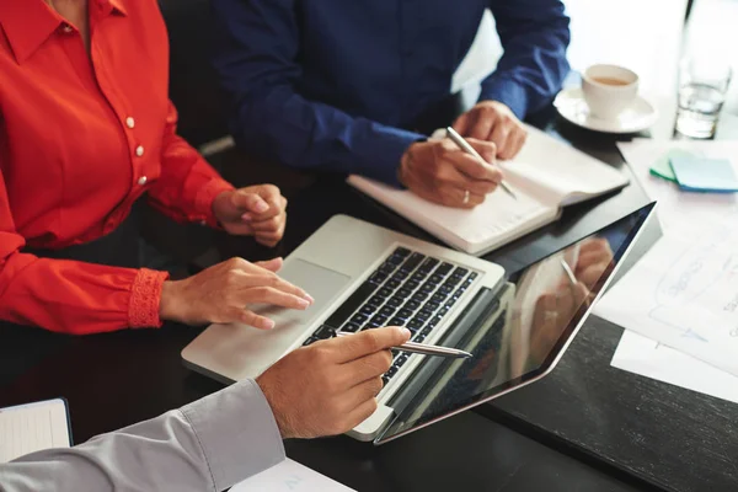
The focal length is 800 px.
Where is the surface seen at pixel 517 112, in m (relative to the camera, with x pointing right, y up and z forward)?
(0.27, 0.24, 1.43)

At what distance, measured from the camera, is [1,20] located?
1.03m

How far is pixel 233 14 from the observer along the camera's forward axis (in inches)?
53.5

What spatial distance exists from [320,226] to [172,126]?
367mm

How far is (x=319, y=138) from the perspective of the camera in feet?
4.37

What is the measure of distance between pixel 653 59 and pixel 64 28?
1716mm

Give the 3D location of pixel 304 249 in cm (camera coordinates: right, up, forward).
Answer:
(-9, 0, 113)

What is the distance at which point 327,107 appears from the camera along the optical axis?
54.6 inches

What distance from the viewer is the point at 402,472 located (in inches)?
31.6

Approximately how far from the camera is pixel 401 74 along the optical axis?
1545 millimetres

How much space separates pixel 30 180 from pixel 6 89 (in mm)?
144

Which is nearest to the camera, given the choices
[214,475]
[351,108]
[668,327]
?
[214,475]

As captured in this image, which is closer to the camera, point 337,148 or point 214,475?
point 214,475

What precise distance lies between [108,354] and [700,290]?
2.48 feet

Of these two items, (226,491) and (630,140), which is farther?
(630,140)

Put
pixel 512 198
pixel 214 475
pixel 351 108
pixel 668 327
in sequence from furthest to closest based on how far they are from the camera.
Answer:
pixel 351 108
pixel 512 198
pixel 668 327
pixel 214 475

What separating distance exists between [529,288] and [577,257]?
0.08 metres

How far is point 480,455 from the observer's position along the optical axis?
0.82 m

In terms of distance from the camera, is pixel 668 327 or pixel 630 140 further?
pixel 630 140

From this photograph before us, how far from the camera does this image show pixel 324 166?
4.43 ft

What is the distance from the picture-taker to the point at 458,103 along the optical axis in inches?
61.9

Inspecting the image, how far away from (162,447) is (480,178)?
635 millimetres

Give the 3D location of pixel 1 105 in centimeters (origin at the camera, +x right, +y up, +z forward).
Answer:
(-48, 18, 104)
